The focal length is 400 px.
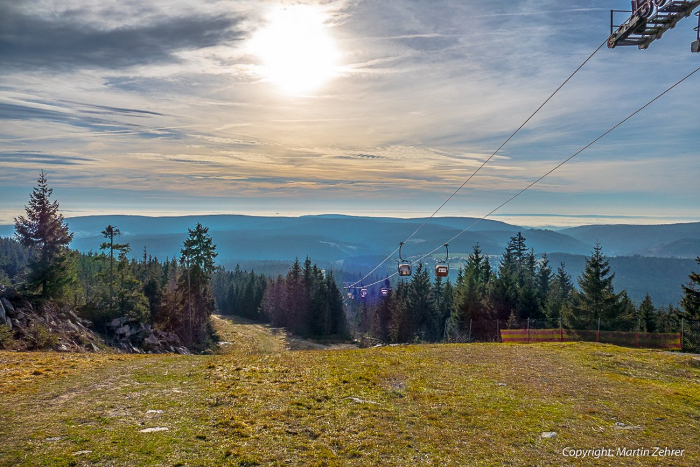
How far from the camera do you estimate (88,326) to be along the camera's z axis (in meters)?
31.8

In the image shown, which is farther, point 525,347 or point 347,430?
point 525,347

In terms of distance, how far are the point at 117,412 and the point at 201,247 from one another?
145 feet

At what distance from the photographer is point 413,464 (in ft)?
27.8

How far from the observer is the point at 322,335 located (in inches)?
2640

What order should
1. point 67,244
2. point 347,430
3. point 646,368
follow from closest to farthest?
point 347,430, point 646,368, point 67,244

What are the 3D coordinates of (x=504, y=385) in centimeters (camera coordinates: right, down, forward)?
(573, 561, 1495)

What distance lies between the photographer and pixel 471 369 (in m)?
18.0

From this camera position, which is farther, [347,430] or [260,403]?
[260,403]

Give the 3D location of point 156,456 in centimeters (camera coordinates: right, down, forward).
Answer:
(-403, 464, 841)

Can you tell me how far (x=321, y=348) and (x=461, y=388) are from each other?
39471mm

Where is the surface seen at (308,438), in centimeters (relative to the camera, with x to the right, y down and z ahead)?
(-101, 494, 977)

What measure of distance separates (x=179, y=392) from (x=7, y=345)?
14.4 meters

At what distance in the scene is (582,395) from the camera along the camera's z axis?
44.8ft

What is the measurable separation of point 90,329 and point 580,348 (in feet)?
115

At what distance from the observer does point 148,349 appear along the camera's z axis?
112 feet

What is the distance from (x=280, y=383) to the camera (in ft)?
48.3

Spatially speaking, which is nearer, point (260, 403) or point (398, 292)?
point (260, 403)

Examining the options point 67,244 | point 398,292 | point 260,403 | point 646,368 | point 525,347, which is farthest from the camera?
point 398,292

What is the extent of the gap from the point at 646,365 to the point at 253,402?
1868cm

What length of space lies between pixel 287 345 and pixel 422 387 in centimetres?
4034

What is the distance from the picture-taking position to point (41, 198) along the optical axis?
3158cm

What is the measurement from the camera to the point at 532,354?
2277 centimetres
